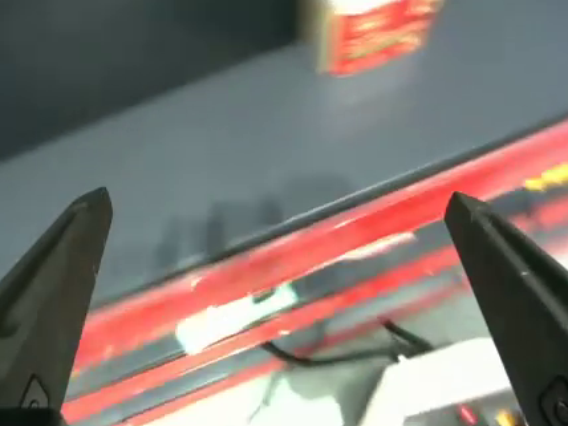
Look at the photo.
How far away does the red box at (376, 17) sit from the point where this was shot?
0.292 m
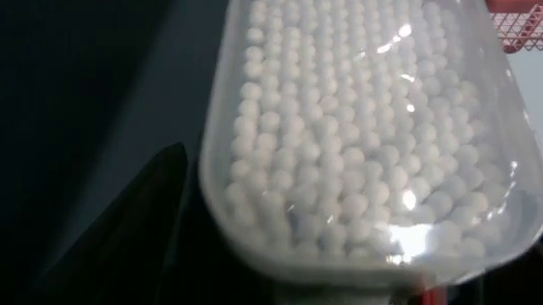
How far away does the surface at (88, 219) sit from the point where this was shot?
0.145 m
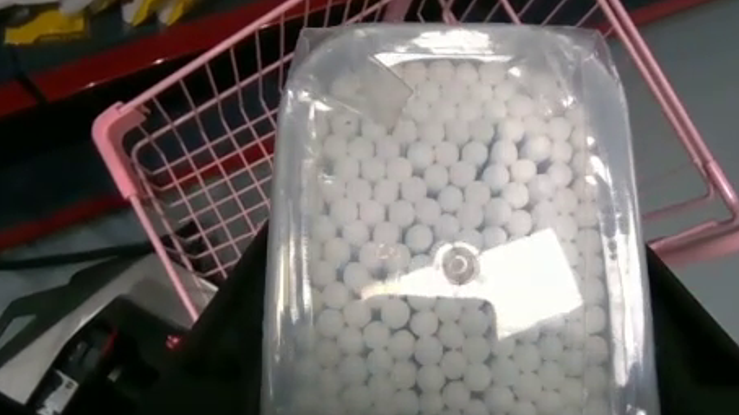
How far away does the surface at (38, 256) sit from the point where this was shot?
1.237 m
